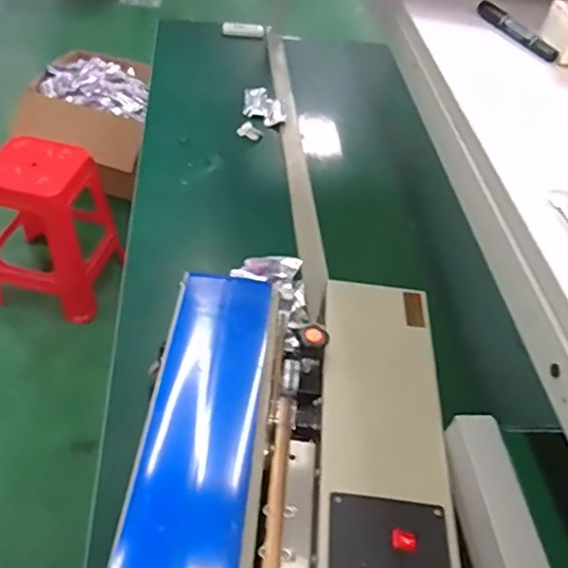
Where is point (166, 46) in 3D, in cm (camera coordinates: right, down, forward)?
(-34.9, -70.3, 174.5)

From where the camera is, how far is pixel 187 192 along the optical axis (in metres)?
1.297

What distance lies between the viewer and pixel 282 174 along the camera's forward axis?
1363mm

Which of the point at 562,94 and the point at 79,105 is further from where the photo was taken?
the point at 79,105

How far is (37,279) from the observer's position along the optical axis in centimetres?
183.6

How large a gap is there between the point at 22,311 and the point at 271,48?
119.2 cm

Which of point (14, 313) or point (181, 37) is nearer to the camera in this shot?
point (181, 37)

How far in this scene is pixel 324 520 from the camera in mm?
559

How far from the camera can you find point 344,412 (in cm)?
64.1

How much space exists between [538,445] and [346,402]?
200 mm

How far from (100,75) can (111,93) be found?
0.359 ft

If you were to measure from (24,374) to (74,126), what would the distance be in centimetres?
93.6

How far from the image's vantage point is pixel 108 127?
214.5 centimetres

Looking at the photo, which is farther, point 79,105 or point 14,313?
point 79,105

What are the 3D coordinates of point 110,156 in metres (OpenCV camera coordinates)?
(-0.628, -0.459, 2.098)

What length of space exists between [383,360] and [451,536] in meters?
0.208

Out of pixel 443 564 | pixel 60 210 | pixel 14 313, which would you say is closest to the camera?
pixel 443 564

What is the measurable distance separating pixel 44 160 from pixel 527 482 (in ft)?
5.338

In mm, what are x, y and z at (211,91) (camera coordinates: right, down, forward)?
(-195, -514, 1574)

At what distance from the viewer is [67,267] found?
1.847 m

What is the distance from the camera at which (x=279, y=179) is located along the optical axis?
4.417 feet

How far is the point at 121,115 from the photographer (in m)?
2.156

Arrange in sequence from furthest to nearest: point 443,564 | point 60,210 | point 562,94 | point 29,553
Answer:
point 60,210, point 29,553, point 562,94, point 443,564
